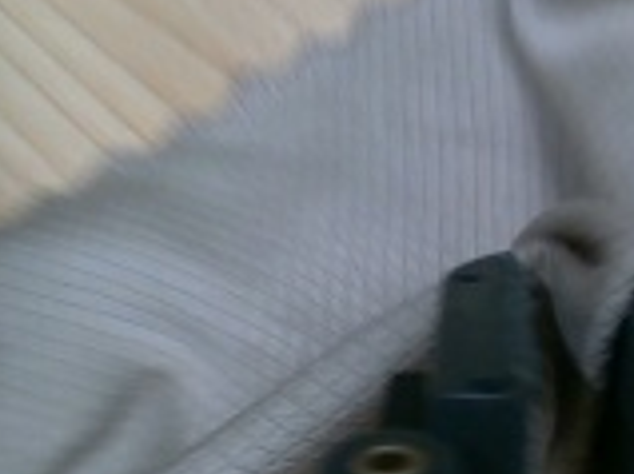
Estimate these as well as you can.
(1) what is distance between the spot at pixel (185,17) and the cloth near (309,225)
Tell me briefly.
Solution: The distance is about 53 mm.
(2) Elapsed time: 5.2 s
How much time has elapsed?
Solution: The elapsed time is 5.2 s.
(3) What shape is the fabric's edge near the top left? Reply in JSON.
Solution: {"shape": "wavy"}
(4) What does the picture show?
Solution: A blurry close-up shows a ribbed grey fabric with a wavy edge on a light wooden surface, with dark gripper parts at the lower right.
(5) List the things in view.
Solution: Fabric, wooden surface, gripper
